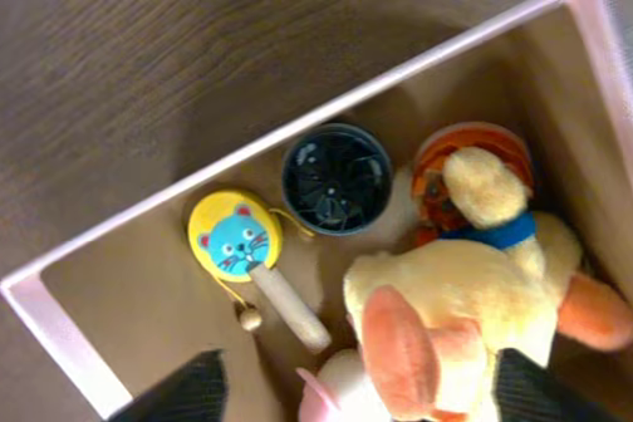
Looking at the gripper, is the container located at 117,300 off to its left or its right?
left
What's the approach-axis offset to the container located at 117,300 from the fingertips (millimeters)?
approximately 58 millimeters
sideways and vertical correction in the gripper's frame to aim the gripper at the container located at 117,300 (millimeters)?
left by 95 millimeters and down by 23 millimeters
